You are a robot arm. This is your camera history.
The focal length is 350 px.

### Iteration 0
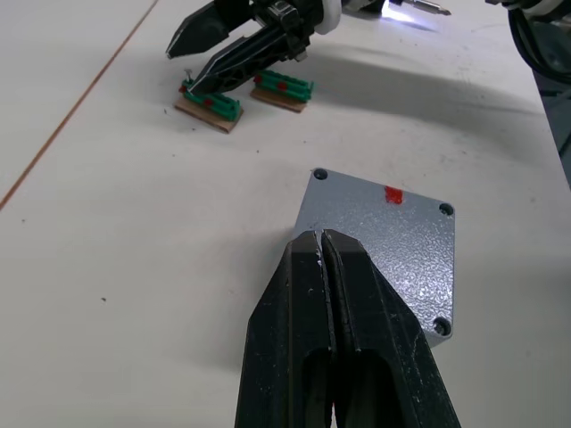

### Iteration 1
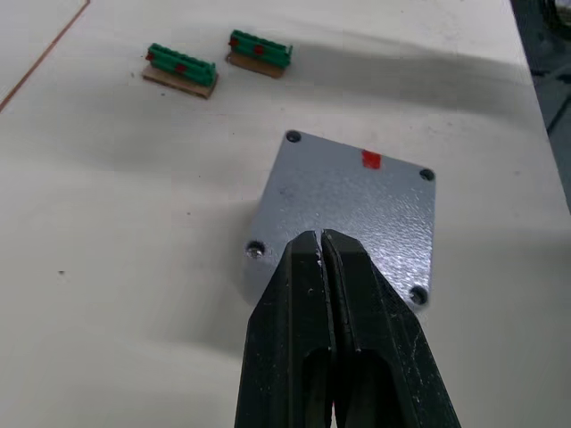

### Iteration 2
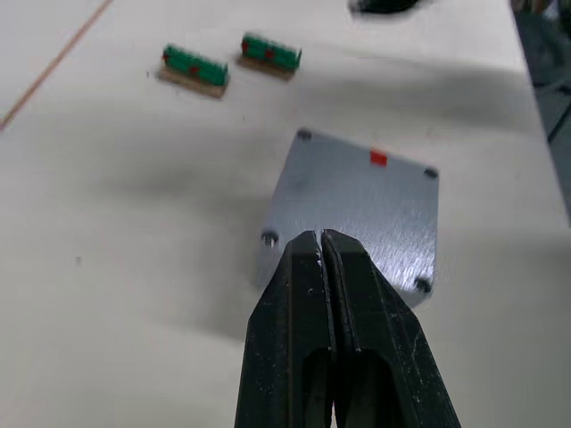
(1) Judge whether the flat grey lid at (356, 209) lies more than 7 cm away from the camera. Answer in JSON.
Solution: {"value": true}
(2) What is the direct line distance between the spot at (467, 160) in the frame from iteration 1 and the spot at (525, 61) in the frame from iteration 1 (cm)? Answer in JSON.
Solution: {"value_cm": 16.9}
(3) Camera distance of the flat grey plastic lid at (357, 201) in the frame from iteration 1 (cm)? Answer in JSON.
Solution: {"value_cm": 15.5}
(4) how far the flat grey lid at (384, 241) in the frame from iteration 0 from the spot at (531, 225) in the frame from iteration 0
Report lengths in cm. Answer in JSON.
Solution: {"value_cm": 15.9}
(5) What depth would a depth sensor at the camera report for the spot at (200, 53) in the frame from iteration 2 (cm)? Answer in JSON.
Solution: {"value_cm": 28.1}
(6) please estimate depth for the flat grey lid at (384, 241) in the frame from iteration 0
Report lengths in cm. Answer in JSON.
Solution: {"value_cm": 16.4}
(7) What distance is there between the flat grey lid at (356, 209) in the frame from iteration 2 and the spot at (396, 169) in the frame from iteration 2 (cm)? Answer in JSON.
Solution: {"value_cm": 3.4}
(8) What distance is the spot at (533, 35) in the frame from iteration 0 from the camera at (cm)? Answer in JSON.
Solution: {"value_cm": 27.5}
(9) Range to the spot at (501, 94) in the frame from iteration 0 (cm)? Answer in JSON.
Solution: {"value_cm": 33.5}
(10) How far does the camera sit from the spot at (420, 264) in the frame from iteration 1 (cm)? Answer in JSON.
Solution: {"value_cm": 14.3}
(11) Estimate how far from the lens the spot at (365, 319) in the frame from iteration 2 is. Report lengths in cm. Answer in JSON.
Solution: {"value_cm": 6.2}
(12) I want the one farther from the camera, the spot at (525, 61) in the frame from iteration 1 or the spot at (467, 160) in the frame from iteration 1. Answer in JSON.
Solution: {"value": "spot at (525, 61) in the frame from iteration 1"}
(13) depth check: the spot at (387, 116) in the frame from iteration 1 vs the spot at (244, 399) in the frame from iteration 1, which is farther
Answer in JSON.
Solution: {"value": "spot at (387, 116) in the frame from iteration 1"}
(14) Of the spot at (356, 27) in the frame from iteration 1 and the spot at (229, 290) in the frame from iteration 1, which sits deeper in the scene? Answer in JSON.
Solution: {"value": "spot at (356, 27) in the frame from iteration 1"}
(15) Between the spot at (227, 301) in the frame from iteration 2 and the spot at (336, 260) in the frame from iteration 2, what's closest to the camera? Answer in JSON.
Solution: {"value": "spot at (336, 260) in the frame from iteration 2"}
